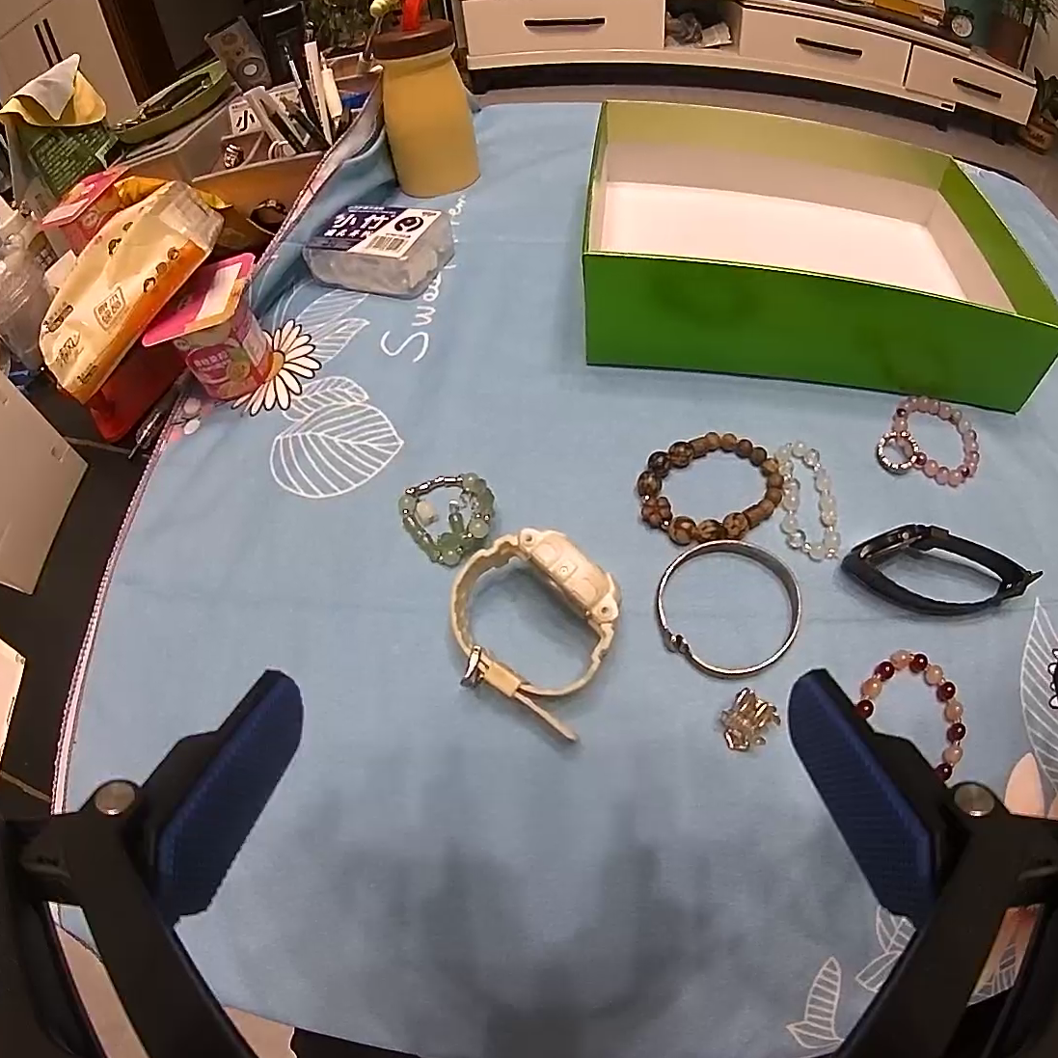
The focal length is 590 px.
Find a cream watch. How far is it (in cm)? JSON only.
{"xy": [588, 591], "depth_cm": 20.4}
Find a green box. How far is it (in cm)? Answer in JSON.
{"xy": [748, 243], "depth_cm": 35.8}
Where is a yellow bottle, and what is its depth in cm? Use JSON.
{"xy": [427, 117], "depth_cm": 36.3}
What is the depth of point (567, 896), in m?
0.181
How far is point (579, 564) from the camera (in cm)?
20.7
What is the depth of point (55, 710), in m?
0.222
